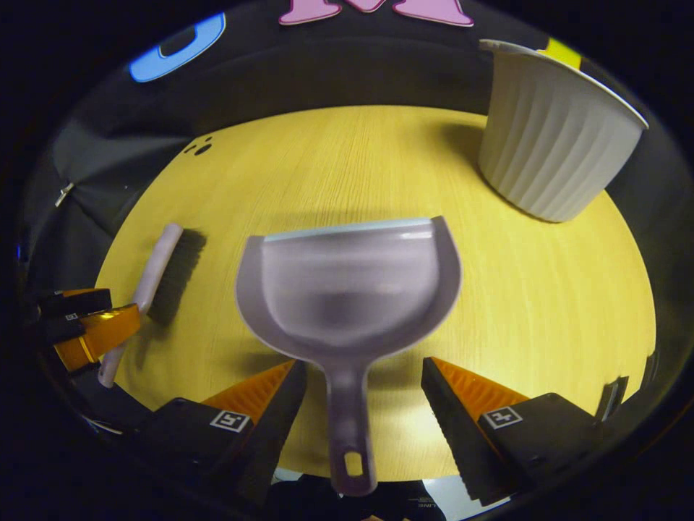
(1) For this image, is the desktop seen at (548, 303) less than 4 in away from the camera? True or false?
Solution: false
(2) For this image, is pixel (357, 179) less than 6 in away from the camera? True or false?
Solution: false
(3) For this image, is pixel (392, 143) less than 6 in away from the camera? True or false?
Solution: false
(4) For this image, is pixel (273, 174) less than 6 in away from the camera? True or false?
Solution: false
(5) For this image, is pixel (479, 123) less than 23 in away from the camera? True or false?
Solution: true
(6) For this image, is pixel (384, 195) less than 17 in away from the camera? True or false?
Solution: true
